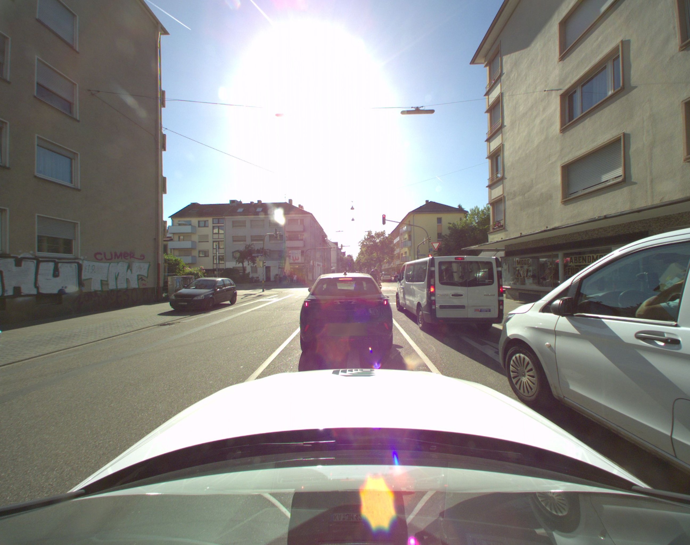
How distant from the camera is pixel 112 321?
8.87 meters

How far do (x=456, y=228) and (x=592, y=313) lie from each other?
43.5 meters

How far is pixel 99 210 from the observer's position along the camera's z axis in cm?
1120

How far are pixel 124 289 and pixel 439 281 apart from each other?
47.0ft

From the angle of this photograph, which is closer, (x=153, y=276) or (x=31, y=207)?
(x=31, y=207)

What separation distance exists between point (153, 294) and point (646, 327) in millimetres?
17833

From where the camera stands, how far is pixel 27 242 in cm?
868

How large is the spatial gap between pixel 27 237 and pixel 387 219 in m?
20.1

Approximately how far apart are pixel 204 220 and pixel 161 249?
123ft

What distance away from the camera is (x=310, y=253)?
4714 centimetres

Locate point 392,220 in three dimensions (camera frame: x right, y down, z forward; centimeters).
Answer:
(378, -436, 2271)

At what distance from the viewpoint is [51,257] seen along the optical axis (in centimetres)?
938

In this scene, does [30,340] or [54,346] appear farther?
[30,340]

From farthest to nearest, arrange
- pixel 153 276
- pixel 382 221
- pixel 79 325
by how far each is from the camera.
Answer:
pixel 382 221, pixel 153 276, pixel 79 325

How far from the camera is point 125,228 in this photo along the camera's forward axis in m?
12.5

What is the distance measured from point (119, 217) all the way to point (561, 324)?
1631 centimetres

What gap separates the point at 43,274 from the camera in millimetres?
9121

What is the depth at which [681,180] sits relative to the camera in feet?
21.1

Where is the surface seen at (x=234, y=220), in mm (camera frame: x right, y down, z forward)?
(-21347, -9136, 47582)

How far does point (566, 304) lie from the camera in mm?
2524

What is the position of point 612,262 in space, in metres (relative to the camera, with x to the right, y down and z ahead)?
(2.26, -0.07, 2.22)

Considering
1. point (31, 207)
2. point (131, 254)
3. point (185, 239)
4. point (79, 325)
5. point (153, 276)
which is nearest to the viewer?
point (79, 325)

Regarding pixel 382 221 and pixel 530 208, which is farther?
pixel 382 221
